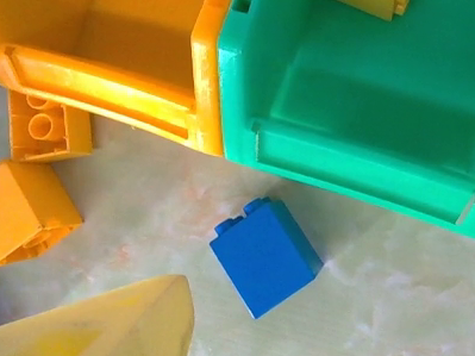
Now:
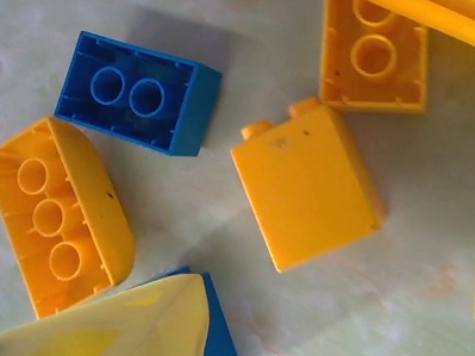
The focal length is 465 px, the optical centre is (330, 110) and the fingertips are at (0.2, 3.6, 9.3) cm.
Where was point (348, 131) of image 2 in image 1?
[35, 173]
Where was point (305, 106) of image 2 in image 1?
out of view
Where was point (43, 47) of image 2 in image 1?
out of view
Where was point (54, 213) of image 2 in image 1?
out of view
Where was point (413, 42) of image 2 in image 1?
[61, 114]
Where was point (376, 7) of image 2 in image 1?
[36, 98]
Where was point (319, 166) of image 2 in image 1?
[5, 198]
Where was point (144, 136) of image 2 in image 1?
out of view
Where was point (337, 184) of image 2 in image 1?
[16, 206]
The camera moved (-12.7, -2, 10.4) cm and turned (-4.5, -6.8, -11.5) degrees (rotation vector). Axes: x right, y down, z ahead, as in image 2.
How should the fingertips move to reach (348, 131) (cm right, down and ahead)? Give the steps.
Match in image 1: (35, 173)
Lens distortion: small
Without the rotation = (35, 173) rotated by (4.5, 6.8, 11.5) degrees = (105, 83)
Shift in x = 105 - 348 = -243 px
Pixels from centre = 105 - 330 = -225 px
Depth = (focal length × move right - pixels from centre × move ahead) / shift = (465 × (-12.7) - (-225) × 10.4) / (-243) = (-5905.5 - (-2340)) / (-243) = -3565.5 / (-243) = 14.7 cm
Right of the camera = (x - centre x) × depth / focal length = (348 - 330) × 14.7 / 465 = 0.6 cm
Down from the camera = (y - centre y) × depth / focal length = (131 - 110) × 14.7 / 465 = 0.7 cm
From the fingertips = (right, down, depth) - fingertips = (0.6, 0.7, 14.7) - (0.2, 3.6, 9.3) = (0.4, -2.9, 5.4) cm
Between the fingers? no
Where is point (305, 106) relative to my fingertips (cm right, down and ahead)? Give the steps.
Match in image 1: out of view, so can't triangulate
Depth ≈ 13.8 cm
Right of the camera = (x - centre x) × depth / focal length = (305 - 330) × 13.8 / 465 = -0.7 cm
Down from the camera = (y - centre y) × depth / focal length = (106 - 110) × 13.8 / 465 = -0.1 cm
From the fingertips = (right, down, depth) - fingertips = (-0.7, -0.1, 13.8) - (0.2, 3.6, 9.3) = (-0.9, -3.7, 4.5) cm
Between the fingers? no
